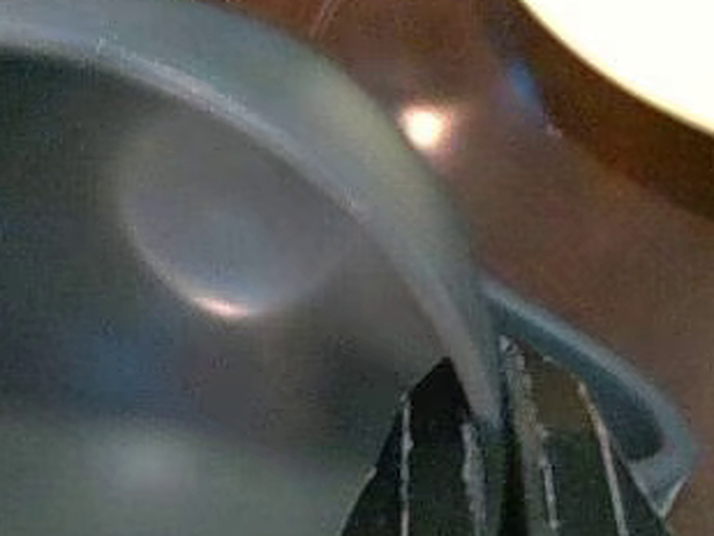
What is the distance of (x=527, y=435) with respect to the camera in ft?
0.271

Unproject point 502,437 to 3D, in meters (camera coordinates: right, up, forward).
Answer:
(0.014, -0.016, 0.087)

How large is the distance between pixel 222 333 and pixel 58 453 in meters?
0.029

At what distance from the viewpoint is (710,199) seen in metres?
0.153

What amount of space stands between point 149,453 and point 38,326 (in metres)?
0.024

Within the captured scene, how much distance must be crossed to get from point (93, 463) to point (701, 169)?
108mm

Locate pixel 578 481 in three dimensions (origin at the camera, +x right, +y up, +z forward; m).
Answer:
(0.019, -0.018, 0.078)

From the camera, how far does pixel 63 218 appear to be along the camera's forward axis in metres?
0.133

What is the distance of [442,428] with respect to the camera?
8.5 cm

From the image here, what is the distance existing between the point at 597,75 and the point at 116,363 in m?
0.104

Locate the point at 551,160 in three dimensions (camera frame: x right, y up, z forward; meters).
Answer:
(0.035, 0.019, 0.169)

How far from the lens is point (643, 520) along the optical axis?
0.247ft

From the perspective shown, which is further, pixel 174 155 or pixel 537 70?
pixel 537 70

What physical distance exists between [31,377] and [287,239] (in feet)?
0.137

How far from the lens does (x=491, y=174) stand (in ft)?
0.558

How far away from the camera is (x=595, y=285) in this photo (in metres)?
0.151

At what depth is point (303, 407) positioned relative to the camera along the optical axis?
0.137 m

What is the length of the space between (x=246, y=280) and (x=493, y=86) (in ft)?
0.242

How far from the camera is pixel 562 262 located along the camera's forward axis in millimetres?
155
